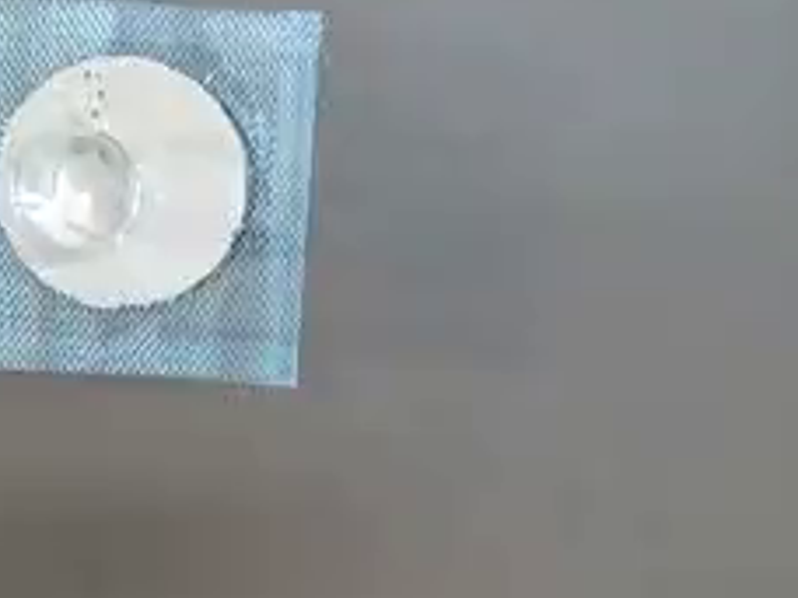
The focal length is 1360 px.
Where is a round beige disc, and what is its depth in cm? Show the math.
Pixel: (124, 159)
Edge pixels: (120, 57), (120, 305)
Span in pixels = 305 - 57 = 248 px
Actual span ≈ 8.2 cm
Depth = focal length · actual span / span in pixels = 1360 · 8.2 / 248 = 45.0 cm
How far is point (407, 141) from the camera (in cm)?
57.3
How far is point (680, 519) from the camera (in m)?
0.585
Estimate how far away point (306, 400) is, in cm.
58.3
